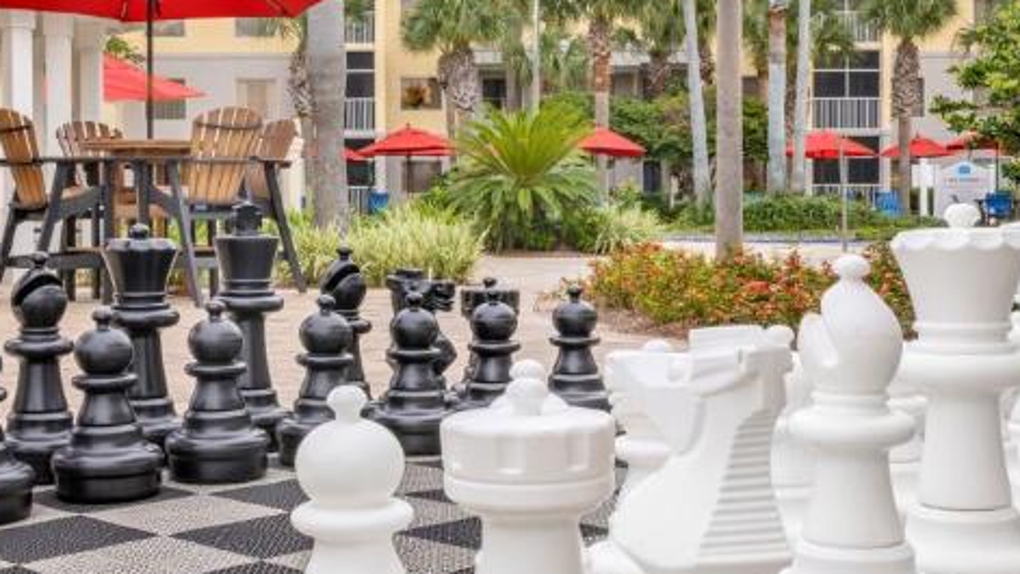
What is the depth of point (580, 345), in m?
4.105
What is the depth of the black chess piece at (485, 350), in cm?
405.1
